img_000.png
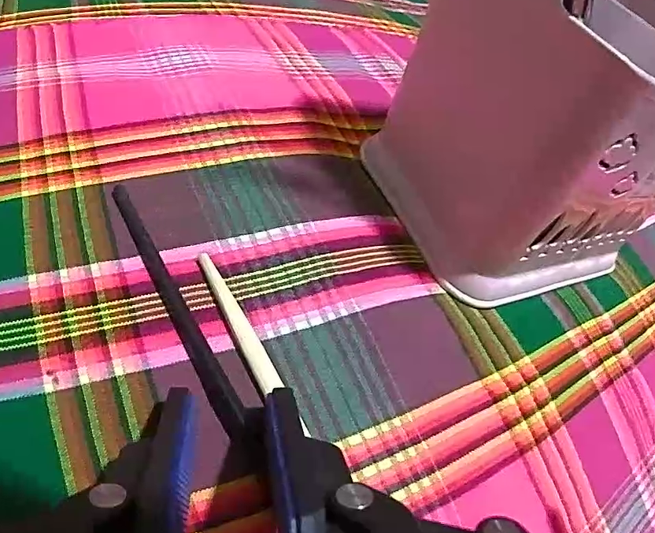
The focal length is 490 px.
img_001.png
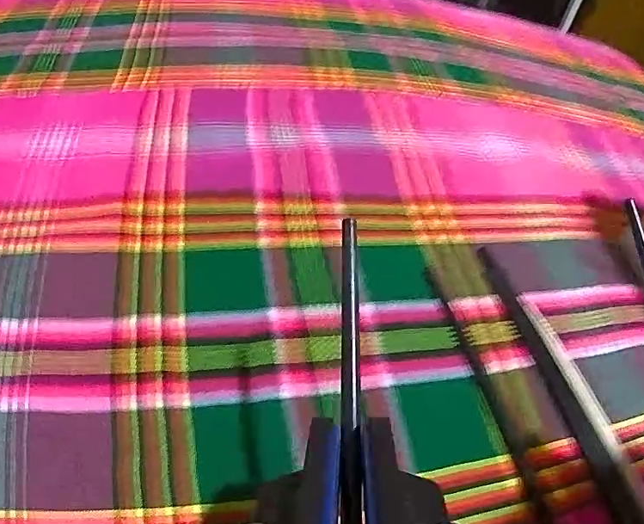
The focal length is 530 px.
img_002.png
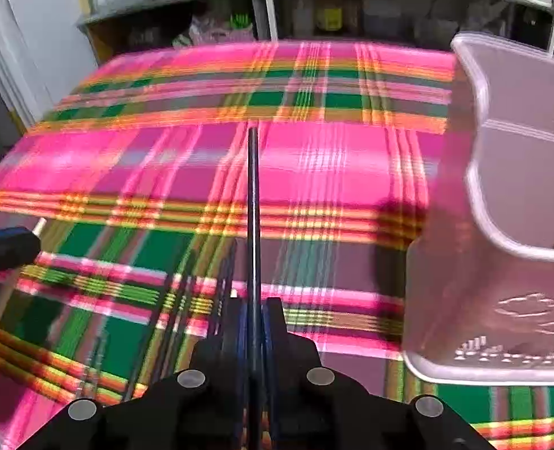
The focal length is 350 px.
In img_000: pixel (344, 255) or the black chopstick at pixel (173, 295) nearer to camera The black chopstick at pixel (173, 295)
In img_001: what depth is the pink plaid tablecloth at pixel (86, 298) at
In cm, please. 20.3 cm
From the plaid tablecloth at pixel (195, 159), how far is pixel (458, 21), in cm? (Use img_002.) 142.2 cm
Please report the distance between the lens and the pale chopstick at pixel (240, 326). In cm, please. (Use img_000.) 13.9 cm
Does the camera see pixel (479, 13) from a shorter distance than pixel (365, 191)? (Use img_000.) Yes
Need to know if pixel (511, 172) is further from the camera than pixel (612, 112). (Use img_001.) No
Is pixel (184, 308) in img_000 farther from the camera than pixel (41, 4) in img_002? No
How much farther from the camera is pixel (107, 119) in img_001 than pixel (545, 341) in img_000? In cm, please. 9.2 cm
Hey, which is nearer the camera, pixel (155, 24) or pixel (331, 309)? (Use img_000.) Pixel (331, 309)
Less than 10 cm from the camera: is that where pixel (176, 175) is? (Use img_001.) No
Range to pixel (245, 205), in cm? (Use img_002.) 25.8 cm
